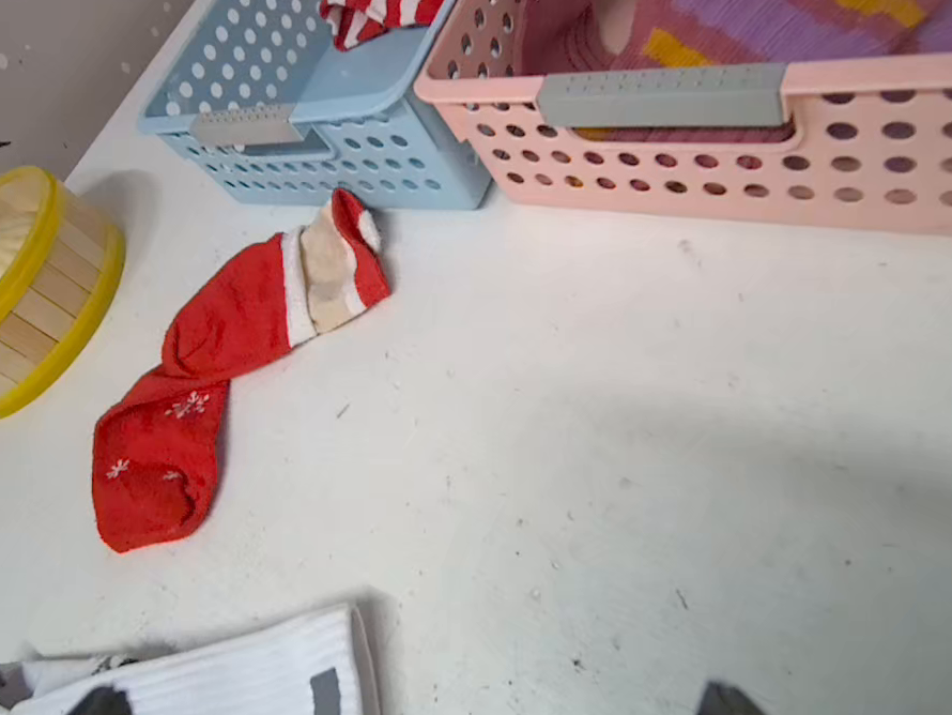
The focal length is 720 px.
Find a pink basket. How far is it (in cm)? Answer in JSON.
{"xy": [920, 134], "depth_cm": 21.0}
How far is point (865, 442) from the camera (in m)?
0.225
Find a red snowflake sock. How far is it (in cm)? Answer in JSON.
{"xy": [300, 280], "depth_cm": 38.7}
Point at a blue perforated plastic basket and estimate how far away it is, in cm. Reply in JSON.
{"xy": [292, 116], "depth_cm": 32.7}
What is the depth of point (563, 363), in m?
0.294
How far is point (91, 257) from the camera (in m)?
0.494
